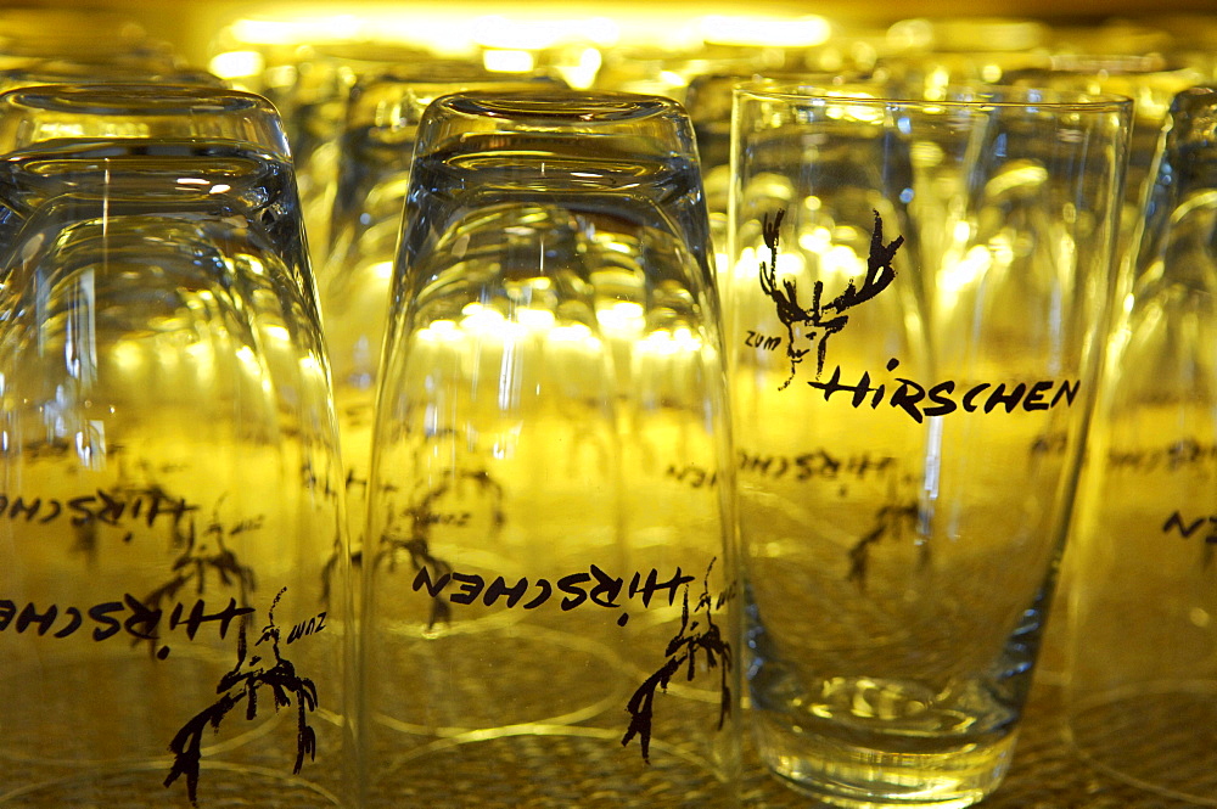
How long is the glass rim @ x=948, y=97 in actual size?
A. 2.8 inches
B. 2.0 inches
A

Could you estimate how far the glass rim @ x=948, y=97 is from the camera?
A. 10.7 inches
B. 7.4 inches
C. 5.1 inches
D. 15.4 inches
D

